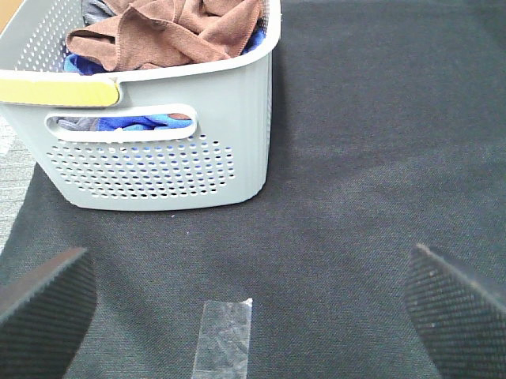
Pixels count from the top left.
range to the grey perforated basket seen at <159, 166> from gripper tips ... 10 inches
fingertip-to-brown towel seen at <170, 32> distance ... 15 inches
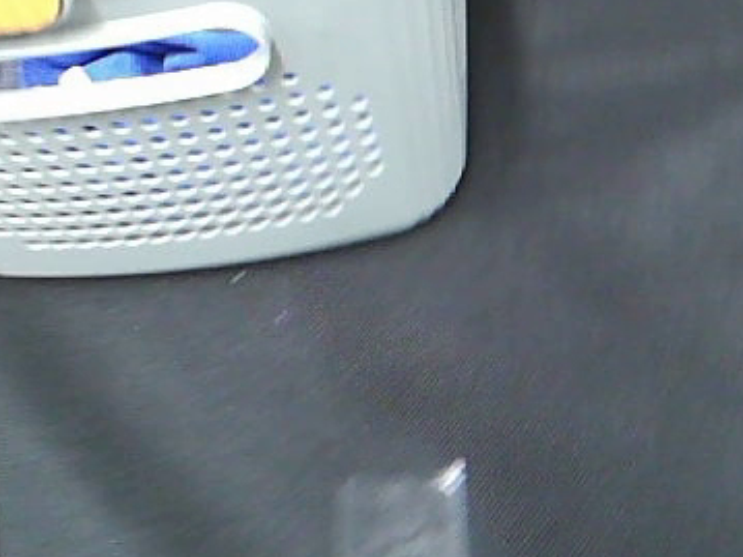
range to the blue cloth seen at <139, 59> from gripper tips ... 13 inches
